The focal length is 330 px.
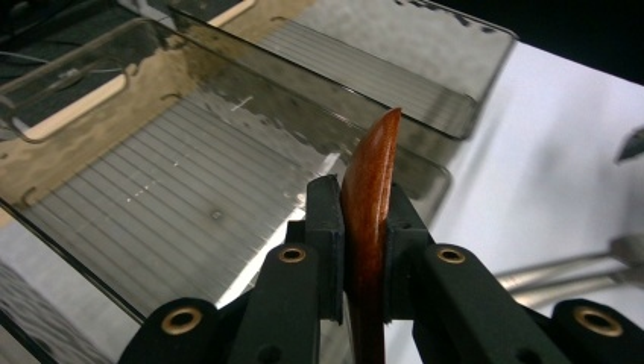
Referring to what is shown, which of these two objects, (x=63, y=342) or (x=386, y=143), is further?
(x=63, y=342)

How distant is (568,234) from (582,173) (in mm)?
72

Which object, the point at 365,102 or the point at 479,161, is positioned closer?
the point at 365,102

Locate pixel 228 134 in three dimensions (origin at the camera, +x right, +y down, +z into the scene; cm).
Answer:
(-8.2, -4.2, 28.9)

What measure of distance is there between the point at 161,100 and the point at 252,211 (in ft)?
0.477

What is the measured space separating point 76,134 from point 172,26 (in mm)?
113

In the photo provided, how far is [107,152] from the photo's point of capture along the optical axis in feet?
0.887

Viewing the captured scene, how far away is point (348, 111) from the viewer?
22.8 cm

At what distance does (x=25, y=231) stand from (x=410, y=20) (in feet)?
1.189

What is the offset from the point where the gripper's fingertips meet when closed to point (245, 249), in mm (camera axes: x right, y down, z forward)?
(-64, 40, 119)

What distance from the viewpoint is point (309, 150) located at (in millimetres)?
266

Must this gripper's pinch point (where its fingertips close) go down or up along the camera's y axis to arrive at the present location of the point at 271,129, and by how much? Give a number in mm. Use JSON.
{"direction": "up", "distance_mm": 51}

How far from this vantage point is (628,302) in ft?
0.769

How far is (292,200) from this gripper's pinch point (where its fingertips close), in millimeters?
147

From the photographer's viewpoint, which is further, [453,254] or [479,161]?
[479,161]

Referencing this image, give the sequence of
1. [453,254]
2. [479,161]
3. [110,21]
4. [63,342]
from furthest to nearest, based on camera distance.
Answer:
[110,21], [479,161], [63,342], [453,254]

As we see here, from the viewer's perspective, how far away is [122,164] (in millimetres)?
265

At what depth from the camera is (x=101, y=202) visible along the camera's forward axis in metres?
0.246

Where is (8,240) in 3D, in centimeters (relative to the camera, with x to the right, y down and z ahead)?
(-21.4, 4.0, 22.3)

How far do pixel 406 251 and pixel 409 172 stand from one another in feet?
0.437

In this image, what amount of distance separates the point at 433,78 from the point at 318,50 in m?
0.129

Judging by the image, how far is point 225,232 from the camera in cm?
23.9

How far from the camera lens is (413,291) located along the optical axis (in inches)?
3.02

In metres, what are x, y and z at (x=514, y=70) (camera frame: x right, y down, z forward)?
(0.218, -0.127, 0.372)

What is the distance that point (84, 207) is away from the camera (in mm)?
243

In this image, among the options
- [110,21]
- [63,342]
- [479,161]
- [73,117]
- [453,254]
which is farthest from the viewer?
[110,21]

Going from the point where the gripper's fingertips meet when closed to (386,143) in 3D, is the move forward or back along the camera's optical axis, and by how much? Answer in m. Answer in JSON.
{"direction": "back", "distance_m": 0.026}
